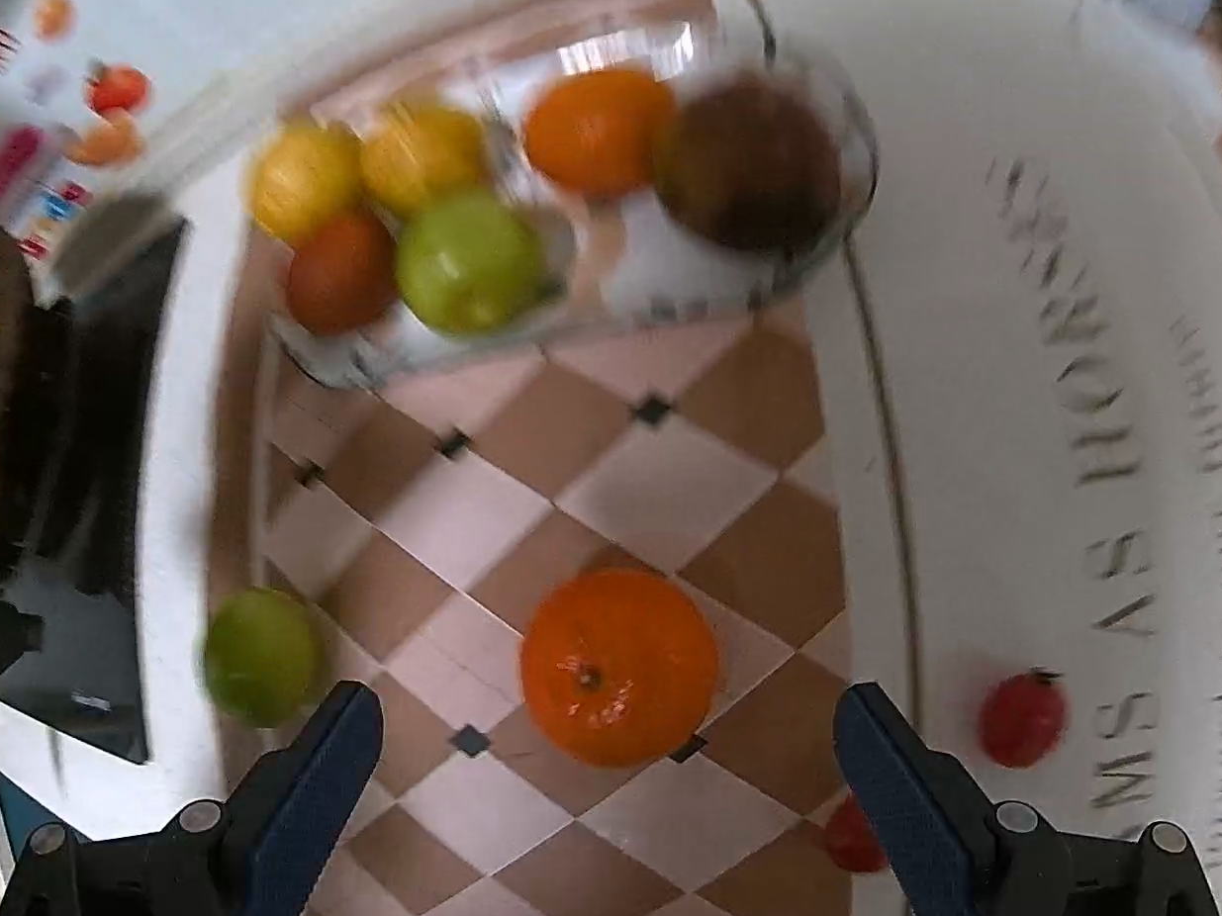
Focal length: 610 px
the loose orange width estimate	6 cm
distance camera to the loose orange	17 cm
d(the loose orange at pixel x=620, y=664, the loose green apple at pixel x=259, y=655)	16 cm
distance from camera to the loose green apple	22 cm
